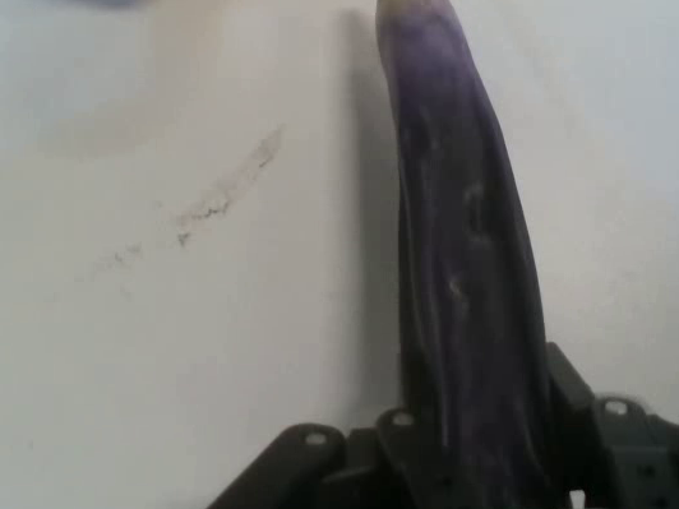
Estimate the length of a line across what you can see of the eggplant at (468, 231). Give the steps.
Real size ≈ 2.7 cm
Edges: (400, 240), (524, 225)
Size in the image = √((524 − 400)² + (240 − 225)²) = 125 px
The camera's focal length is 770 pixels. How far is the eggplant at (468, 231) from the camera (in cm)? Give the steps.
Distance = focal length × real size ÷ size in the image = 770 × 2.7 ÷ 125 = 16.6 cm
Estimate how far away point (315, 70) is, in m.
0.265
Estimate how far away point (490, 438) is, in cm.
15.2
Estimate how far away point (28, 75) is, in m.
0.260
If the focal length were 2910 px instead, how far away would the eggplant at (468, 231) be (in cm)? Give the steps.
Distance = focal length × real size ÷ size in the image = 2910 × 2.7 ÷ 125 = 62.9 cm
